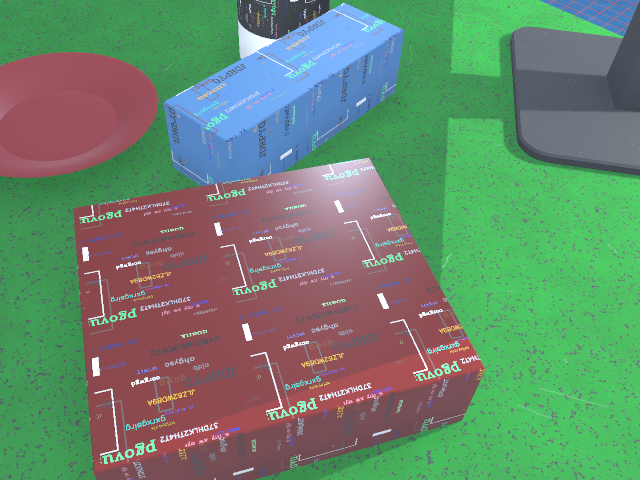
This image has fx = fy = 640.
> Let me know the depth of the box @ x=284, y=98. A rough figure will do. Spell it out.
Forty-eight centimetres
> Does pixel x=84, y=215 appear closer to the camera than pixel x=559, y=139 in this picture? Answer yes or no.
Yes
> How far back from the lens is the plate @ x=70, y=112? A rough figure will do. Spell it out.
Fifty-six centimetres
